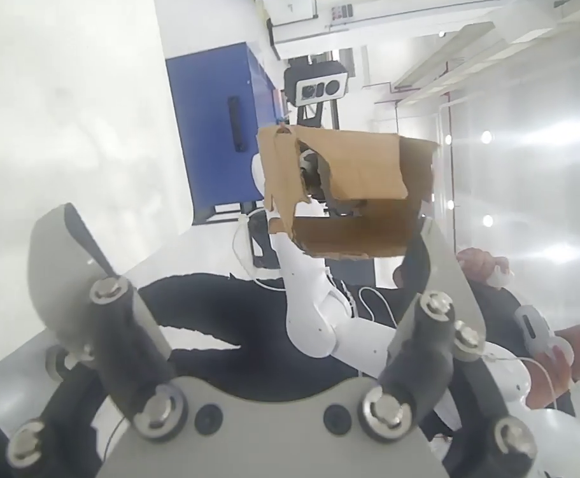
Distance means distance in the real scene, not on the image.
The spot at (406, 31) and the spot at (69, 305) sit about 6567 millimetres from each other.
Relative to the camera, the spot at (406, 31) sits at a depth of 5061 millimetres.
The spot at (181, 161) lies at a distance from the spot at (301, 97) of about 409 millimetres.
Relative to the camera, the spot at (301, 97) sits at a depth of 321 millimetres.
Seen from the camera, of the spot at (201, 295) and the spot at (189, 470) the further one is the spot at (201, 295).
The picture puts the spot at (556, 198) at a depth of 4618 millimetres.
